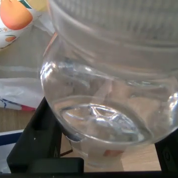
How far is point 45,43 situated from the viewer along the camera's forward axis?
0.370 metres

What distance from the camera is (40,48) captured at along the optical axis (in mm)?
356

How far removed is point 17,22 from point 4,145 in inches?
6.17

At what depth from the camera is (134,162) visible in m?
0.416

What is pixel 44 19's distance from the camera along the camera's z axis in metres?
0.350

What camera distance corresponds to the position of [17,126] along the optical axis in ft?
0.848

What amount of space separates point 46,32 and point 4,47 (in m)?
0.137

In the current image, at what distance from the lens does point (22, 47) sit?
1.040 feet

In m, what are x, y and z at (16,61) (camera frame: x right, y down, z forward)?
(-0.133, -0.050, 0.294)

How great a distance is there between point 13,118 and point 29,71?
9.6 cm

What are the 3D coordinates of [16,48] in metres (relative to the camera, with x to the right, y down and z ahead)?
(-0.137, -0.077, 0.304)

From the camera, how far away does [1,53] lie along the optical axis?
277mm

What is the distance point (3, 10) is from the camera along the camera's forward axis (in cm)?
20.7

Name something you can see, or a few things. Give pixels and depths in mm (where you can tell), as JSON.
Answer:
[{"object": "clear bottle", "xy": [118, 99]}, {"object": "drink bottle", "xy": [5, 20], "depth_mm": 215}]
